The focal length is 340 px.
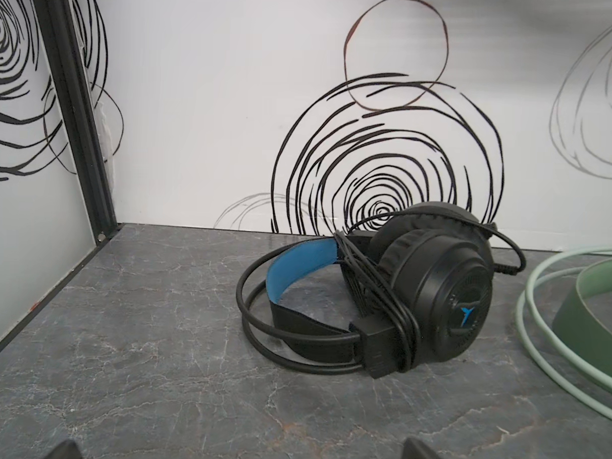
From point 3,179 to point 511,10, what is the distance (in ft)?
1.951

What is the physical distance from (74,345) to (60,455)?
25.8cm

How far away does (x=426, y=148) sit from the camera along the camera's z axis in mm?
505

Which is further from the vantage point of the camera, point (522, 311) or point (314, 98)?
point (314, 98)

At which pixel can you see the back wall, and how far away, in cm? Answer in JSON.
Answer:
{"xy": [234, 110], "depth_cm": 47.8}

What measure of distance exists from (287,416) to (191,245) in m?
0.270

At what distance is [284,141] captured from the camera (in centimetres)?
49.7

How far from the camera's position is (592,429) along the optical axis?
0.272 meters

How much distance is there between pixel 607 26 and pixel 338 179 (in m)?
0.313

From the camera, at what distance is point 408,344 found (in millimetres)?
251

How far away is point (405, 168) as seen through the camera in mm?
514

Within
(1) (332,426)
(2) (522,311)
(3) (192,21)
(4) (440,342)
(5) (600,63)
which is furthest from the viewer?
(5) (600,63)

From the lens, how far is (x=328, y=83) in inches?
18.57

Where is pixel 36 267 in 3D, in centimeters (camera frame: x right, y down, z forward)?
(-34.3, 4.5, 37.2)

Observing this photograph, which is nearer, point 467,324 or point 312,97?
point 467,324

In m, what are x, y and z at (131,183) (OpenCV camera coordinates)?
(-0.283, -0.069, 0.511)

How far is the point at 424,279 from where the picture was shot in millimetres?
259

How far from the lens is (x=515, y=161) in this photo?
51.3 cm
